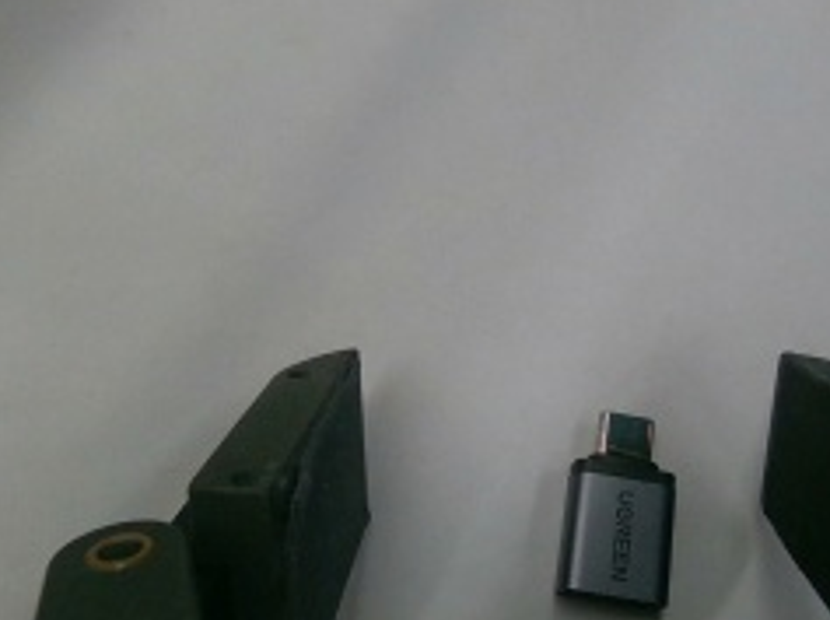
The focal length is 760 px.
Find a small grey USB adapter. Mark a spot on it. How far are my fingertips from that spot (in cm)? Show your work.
Where the fingertips would meet: pixel (558, 413), depth ≈ 11.2 cm
Small grey USB adapter: pixel (621, 488), depth ≈ 10.4 cm
Ahead = object depth - fingertip depth = 10.4 - 11.2 = -0.8 cm
Right of the fingertips ≈ 0.8 cm
Down from the fingertips ≈ 1.0 cm
Total distance = sqrt(ahead^2 + right^2 + down^2) = sqrt((-0.8)^2 + 0.8^2 + 1.0^2) = 1.5 cm
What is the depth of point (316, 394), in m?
0.081
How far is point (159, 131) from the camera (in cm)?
12.8
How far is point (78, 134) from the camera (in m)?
0.126
